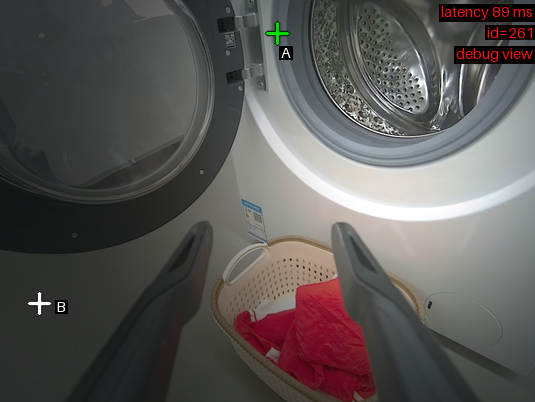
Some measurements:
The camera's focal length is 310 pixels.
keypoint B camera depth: 66.3 centimeters
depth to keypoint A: 46.0 centimeters
